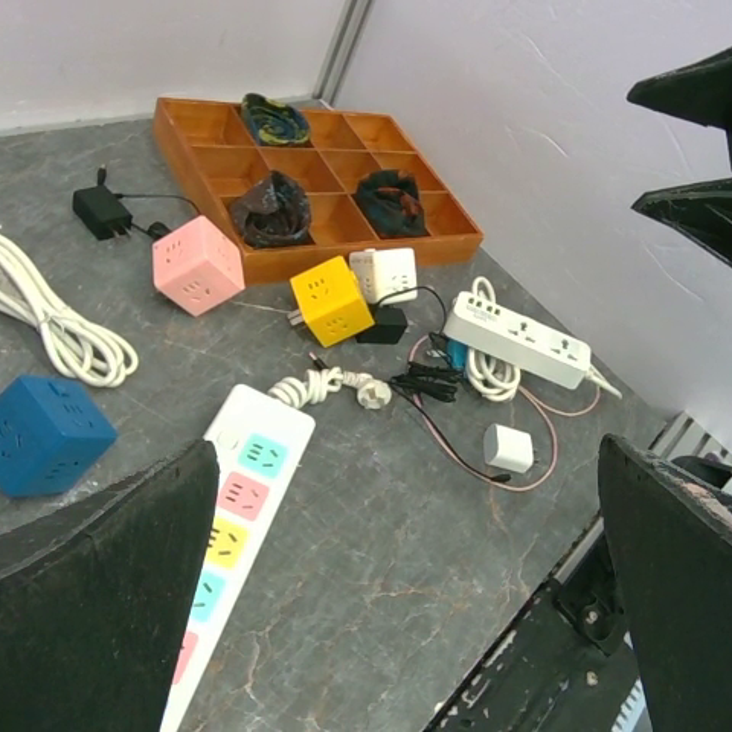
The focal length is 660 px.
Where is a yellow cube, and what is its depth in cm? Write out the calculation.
Pixel: (328, 296)
Edge pixels: (314, 267), (347, 337)
Size in the image = √((347 - 314)² + (337 - 267)²) = 77 px
Physical size ≈ 7.8 cm
Depth = focal length · physical size / size in the image = 660 · 7.8 / 77 = 66.9 cm
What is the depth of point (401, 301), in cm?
72.8
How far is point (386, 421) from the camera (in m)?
0.662
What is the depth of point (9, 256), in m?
0.541
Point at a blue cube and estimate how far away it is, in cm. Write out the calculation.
Pixel: (40, 435)
Edge pixels: (5, 389), (76, 483)
Size in the image = √((76 - 5)² + (483 - 389)²) = 118 px
Physical size ≈ 8.3 cm
Depth = focal length · physical size / size in the image = 660 · 8.3 / 118 = 46.4 cm
